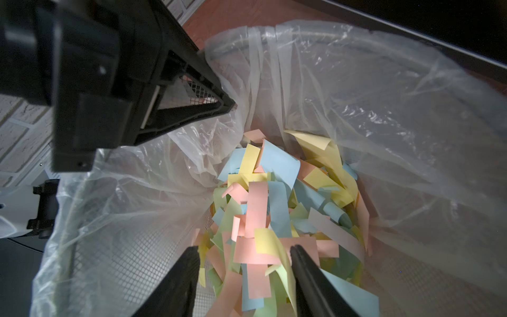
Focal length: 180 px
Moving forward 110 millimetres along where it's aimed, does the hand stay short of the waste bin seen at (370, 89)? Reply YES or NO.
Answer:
NO.
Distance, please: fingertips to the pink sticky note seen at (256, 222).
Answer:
72 millimetres.
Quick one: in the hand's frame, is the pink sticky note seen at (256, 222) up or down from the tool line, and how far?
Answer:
Down 38 millimetres.
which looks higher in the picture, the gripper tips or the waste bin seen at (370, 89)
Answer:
The waste bin seen at (370, 89).
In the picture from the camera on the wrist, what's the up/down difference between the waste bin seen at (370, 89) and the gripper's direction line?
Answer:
Up 74 millimetres.
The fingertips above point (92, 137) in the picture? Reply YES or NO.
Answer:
NO.
